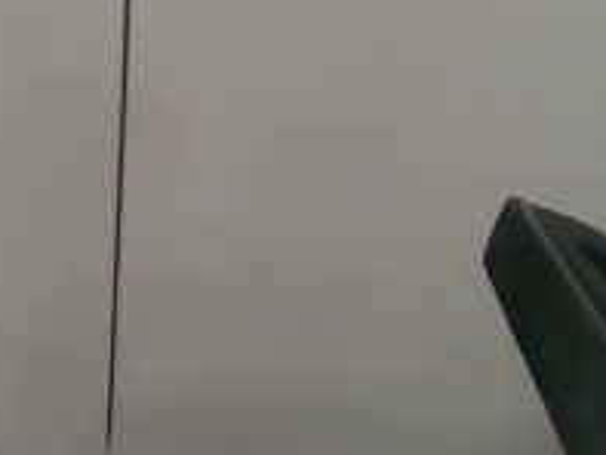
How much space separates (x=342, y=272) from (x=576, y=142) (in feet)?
0.475

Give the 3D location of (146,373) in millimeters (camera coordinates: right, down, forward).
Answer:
(-107, 99, 672)

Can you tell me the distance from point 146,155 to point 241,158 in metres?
0.052

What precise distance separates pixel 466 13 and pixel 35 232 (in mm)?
260

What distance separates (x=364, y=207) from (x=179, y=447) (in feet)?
0.796

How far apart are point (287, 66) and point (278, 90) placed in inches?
0.59

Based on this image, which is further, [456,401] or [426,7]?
[456,401]

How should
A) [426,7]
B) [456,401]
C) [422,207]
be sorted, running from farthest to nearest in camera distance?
[456,401], [422,207], [426,7]

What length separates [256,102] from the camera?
0.544 meters

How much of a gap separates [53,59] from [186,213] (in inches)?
4.91

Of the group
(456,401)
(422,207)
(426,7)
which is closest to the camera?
(426,7)

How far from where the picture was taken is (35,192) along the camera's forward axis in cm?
56.2

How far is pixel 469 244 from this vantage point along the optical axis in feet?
2.063

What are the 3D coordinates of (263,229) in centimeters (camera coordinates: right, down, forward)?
(-2.6, 0.2, 60.1)

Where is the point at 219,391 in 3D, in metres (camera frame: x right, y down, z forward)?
(-0.059, 0.113, 0.691)

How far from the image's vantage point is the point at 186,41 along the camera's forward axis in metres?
0.515

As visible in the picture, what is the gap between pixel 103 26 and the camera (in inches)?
19.78

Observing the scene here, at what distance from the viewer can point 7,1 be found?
1.592 ft

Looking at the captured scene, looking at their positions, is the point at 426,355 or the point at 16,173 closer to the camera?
the point at 16,173

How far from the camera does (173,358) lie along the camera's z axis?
664mm

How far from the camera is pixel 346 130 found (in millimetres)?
564

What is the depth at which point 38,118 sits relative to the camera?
20.90 inches

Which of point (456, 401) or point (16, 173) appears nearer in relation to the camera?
point (16, 173)
